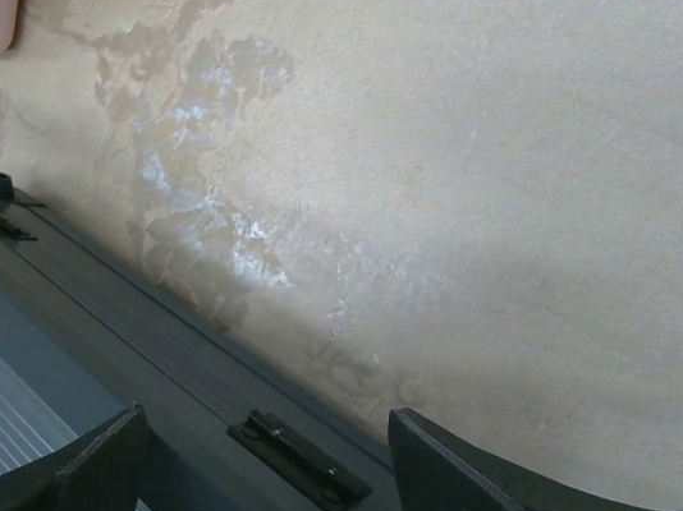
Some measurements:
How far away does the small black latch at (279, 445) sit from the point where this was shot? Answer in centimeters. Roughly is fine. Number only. 16
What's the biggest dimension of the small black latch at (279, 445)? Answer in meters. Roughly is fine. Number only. 0.04
